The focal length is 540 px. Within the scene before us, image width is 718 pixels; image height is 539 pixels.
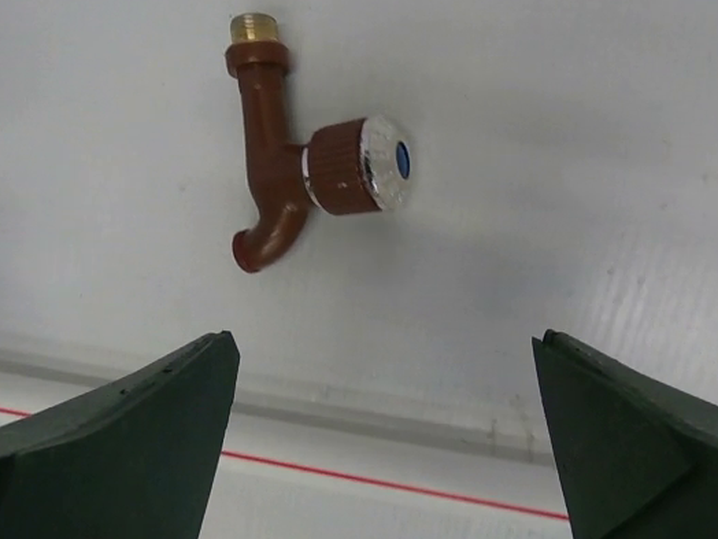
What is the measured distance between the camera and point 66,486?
0.074m

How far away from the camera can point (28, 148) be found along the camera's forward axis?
28.8 cm

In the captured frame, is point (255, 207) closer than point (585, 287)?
No

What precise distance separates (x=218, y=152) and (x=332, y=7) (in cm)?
8.3

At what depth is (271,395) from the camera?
25.6 centimetres

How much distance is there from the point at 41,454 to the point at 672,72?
230 millimetres

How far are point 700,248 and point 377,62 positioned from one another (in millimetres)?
153

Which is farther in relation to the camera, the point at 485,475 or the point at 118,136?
the point at 118,136

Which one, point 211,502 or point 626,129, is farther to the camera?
point 211,502

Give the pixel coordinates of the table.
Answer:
(635, 111)

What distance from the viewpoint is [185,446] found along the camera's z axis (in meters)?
0.114

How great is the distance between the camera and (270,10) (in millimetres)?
246

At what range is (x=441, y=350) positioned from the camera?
0.760ft

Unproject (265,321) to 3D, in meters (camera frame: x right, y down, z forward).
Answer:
(-0.044, 0.025, 0.255)

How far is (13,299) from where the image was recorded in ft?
0.973

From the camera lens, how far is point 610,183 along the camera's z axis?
208 mm

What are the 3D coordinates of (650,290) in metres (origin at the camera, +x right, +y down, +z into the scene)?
(0.116, 0.008, 0.206)

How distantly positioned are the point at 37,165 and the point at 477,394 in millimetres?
250
